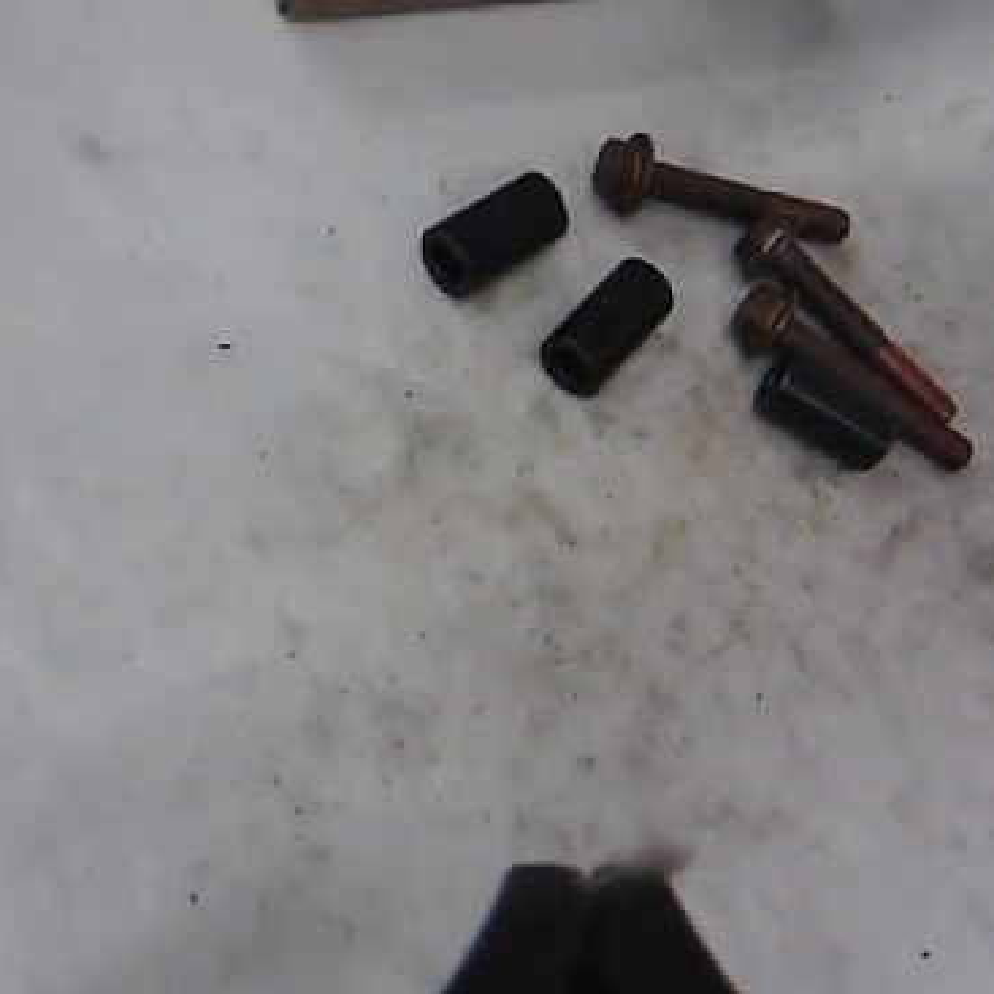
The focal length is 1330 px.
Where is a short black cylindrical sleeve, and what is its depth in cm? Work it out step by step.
Position in the image: (497, 236)
Opposite edges: (430, 272), (561, 196)
Span in pixels = √((561 − 430)² + (272 − 196)²) = 151 px
Physical span ≈ 3.8 cm
Depth = focal length × physical span ÷ span in pixels = 1330 × 3.8 ÷ 151 = 33.5 cm
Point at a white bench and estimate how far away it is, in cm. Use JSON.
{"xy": [17, 681], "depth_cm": 26.4}
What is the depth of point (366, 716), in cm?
28.5
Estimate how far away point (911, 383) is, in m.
0.36
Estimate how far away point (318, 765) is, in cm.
27.8
